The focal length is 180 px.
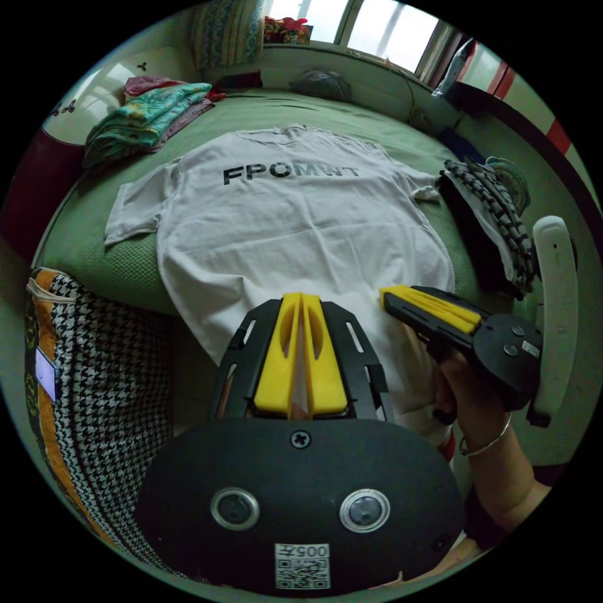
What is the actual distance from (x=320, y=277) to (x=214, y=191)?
24.4cm

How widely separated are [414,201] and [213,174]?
1.392 ft

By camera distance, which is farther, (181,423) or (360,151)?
(181,423)

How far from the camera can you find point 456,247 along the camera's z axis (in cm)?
30.4

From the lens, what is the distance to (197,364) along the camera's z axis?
1.748ft

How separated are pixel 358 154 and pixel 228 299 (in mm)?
470

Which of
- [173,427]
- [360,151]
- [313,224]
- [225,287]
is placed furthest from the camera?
[173,427]

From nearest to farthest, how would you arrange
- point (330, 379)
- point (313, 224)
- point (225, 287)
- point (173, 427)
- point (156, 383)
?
point (330, 379) → point (225, 287) → point (313, 224) → point (156, 383) → point (173, 427)

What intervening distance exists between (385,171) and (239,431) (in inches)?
19.65

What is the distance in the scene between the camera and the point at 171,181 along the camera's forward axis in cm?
24.4

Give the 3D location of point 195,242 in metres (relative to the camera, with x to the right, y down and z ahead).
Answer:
(-0.163, -0.095, 0.224)

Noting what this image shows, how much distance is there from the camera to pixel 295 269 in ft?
0.788

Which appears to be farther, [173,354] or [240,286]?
[173,354]

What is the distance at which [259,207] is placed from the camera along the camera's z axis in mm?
252

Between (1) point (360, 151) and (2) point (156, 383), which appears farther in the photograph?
(2) point (156, 383)

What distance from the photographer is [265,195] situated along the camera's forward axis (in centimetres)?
25.9

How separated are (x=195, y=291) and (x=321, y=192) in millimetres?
266

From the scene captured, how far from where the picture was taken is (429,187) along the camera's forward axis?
32.4 centimetres

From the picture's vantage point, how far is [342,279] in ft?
0.798

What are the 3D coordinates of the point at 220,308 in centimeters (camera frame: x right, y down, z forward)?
(-11.3, 0.3, 22.2)

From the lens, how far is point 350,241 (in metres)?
0.259

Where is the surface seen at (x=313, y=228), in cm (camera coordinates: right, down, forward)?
(1.4, -12.0, 25.6)

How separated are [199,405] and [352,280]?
645mm
